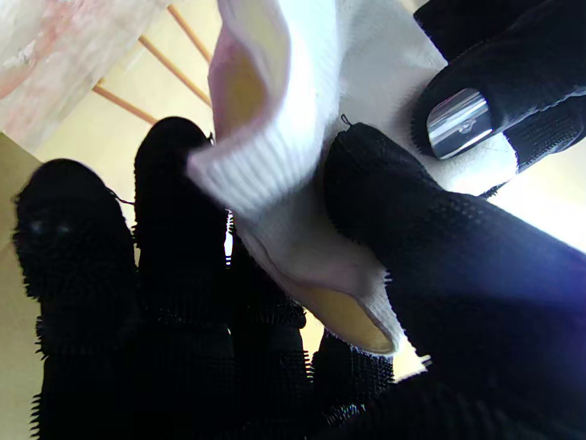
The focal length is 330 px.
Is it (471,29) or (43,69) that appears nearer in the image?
(471,29)

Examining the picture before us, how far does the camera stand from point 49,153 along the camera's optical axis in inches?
17.33

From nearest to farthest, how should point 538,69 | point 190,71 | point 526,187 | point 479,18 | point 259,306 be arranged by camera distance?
point 538,69
point 259,306
point 479,18
point 190,71
point 526,187

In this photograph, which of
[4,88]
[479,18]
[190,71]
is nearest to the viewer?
[479,18]

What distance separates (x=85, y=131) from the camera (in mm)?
452

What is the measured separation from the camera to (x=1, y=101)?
27.3cm

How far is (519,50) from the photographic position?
77 mm

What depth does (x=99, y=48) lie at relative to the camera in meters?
0.365

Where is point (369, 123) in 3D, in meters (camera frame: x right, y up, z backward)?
(0.019, 0.025, -0.088)

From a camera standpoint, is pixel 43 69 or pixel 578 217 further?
pixel 578 217

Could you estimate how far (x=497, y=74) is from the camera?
7.8 centimetres

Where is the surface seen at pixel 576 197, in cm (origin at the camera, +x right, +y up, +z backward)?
(65.2, 5.1, -82.4)

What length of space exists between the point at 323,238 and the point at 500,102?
0.163 feet

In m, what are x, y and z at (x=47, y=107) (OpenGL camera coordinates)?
(-0.271, 0.124, -0.346)

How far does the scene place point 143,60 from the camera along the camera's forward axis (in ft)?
1.549

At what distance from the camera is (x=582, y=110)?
114 millimetres

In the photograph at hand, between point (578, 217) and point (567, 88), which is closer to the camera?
point (567, 88)

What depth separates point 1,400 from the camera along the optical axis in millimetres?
193

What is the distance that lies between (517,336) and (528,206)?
84.6 cm

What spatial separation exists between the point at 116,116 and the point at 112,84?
44 millimetres

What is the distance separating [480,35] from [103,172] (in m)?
0.478

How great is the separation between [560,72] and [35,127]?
1.455 ft

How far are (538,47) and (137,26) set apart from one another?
1.556ft
